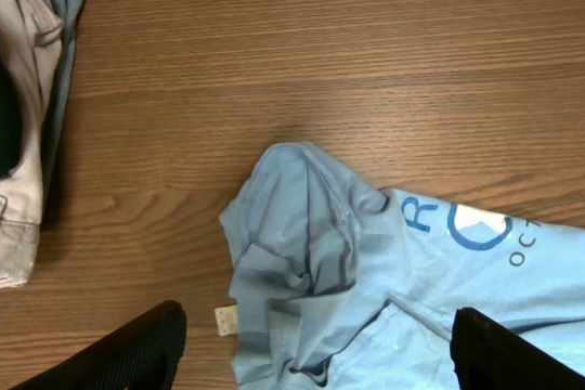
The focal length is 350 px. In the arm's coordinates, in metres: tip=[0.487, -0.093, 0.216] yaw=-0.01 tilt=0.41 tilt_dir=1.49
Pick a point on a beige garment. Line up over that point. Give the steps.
Beige garment: at (8, 199)
Going straight down, the gripper lands at: (311, 221)
Error right in the picture ≈ -0.215 m
Error up in the picture ≈ 0.021 m
Picture right, in the arm's axes = (cos(yaw), sin(yaw)) = (cos(-0.01), sin(-0.01)) = (1.000, -0.010)
Picture up, in the arm's axes = (-sin(yaw), cos(yaw)) = (0.010, 1.000)
Move = error right · picture right + error up · picture up = -0.215 · (1.000, -0.010) + 0.021 · (0.010, 1.000) = (-0.215, 0.023) m
Goal = tip + move = (0.487, -0.093) + (-0.215, 0.023) = (0.272, -0.070) m
Length of the move = √((-0.215)² + 0.023²) = 0.216 m
Lined up already (within 0.02 m)? 0.216 ≥ 0.02, so no
